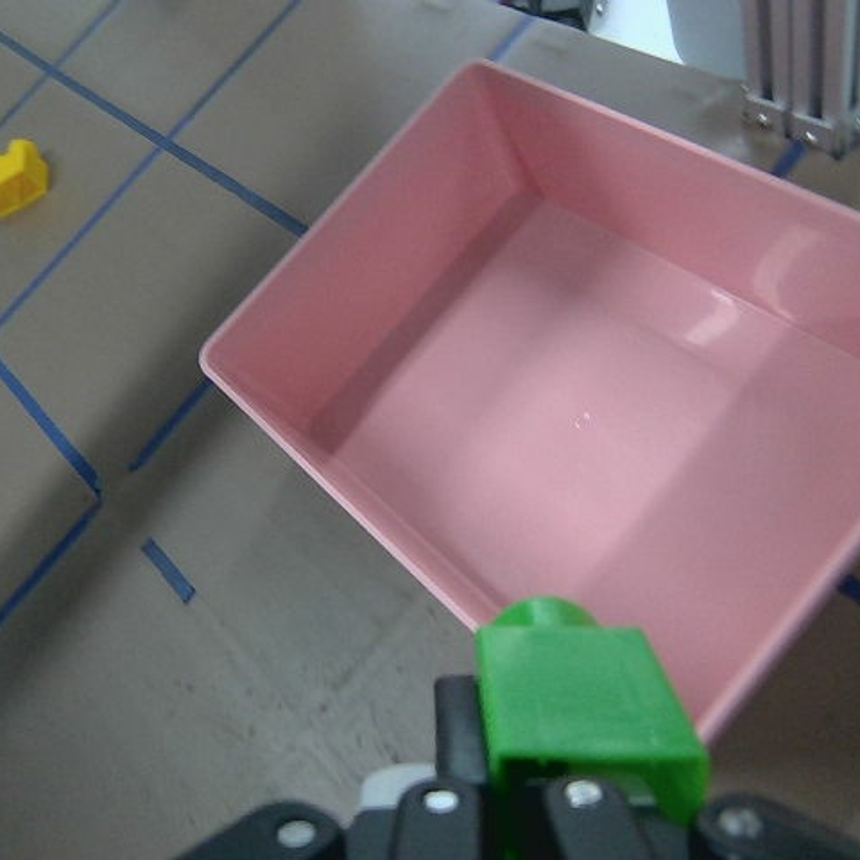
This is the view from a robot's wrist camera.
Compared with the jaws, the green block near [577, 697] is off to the right.
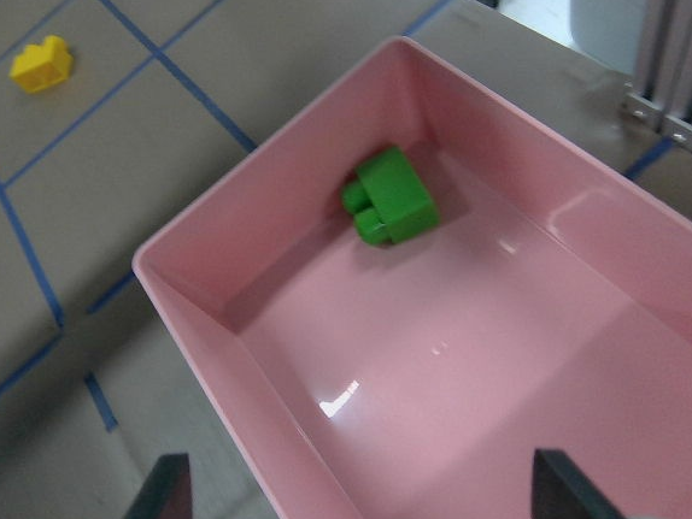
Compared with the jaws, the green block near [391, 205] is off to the right.
